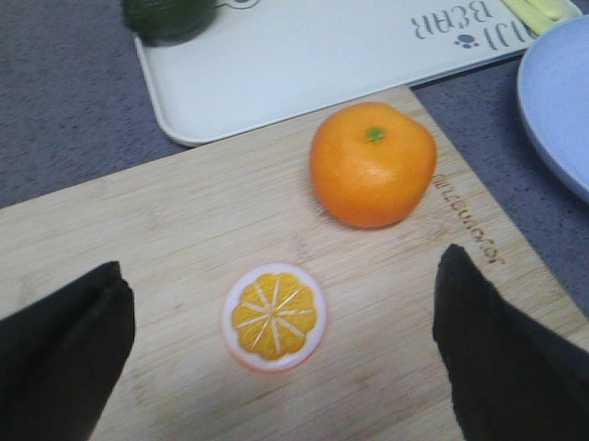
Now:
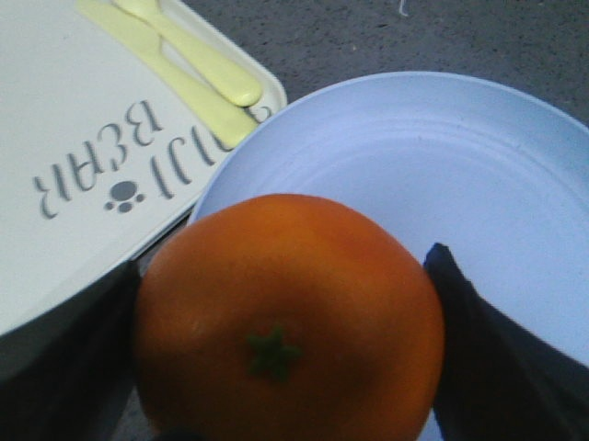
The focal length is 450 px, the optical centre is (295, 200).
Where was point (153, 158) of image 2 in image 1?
[485, 29]
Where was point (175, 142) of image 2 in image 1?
[500, 25]
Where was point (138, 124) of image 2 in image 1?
[477, 11]
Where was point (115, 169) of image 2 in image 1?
[461, 27]
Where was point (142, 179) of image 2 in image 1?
[478, 36]
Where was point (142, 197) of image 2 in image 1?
[477, 44]
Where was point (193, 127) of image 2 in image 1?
[512, 21]
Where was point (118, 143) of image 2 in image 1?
[464, 16]
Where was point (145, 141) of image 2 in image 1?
[481, 20]
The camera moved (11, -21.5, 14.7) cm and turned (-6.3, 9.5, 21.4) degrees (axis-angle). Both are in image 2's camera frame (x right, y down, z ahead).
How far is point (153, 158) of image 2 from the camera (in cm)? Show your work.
Match in image 1: (485, 29)
Lens distortion: small
Without the rotation = (485, 29) rotated by (6.3, -9.5, -21.4) degrees = (328, -66)
Disparity in y = -66 − 158 = -224 px
Pixels from centre = -66 − 200 = -266 px
Depth = (focal length × move down − pixels from centre × move ahead) / disparity = (450 × (-21.5) − (-266) × 14.7) / (-224) = (-9675 − (-3910.2)) / (-224) = -5764.8 / (-224) = 25.7 cm
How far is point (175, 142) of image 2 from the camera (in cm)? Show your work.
Match in image 1: (500, 25)
Lens distortion: small
Without the rotation = (500, 25) rotated by (6.3, -9.5, -21.4) degrees = (340, -75)
Disparity in y = -75 − 142 = -217 px
Pixels from centre = -75 − 200 = -275 px
Depth = (focal length × move down − pixels from centre × move ahead) / disparity = (450 × (-21.5) − (-275) × 14.7) / (-217) = (-9675 − (-4042.5)) / (-217) = -5632.5 / (-217) = 26.0 cm
